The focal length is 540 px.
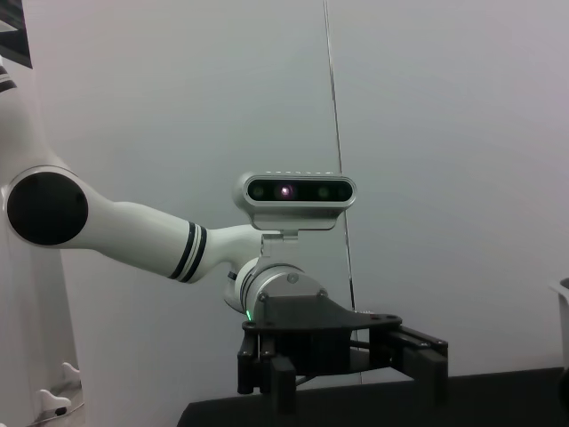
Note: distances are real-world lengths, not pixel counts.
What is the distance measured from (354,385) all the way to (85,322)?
15.57 inches

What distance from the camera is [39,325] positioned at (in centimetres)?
244.4

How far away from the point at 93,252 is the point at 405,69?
52.2 centimetres

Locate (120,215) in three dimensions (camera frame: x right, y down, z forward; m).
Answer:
(-0.150, 0.001, 0.477)

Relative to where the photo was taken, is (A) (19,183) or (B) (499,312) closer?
(A) (19,183)

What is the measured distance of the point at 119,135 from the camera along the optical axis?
0.774m

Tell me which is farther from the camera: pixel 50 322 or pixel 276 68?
pixel 50 322

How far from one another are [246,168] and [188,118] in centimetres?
11.0

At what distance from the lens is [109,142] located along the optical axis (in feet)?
2.540

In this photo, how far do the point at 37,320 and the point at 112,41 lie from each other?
2.019m

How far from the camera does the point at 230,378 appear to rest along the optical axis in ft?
2.564

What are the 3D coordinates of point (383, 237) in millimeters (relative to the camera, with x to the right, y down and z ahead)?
(138, 33, 797)

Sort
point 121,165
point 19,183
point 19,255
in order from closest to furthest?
1. point 19,183
2. point 121,165
3. point 19,255

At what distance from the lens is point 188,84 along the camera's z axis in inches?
30.44

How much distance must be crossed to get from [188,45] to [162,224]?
1.217 ft

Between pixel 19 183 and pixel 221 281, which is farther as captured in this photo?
pixel 221 281

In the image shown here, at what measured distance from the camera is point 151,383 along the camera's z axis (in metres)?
0.783

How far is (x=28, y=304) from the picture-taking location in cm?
238.7

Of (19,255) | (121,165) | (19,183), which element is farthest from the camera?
(19,255)

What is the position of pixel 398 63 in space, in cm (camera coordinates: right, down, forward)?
(15.7, -22.0, 78.7)

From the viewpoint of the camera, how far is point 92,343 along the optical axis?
0.779 metres

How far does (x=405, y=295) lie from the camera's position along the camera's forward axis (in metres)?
0.799

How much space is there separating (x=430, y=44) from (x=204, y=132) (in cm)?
35.4
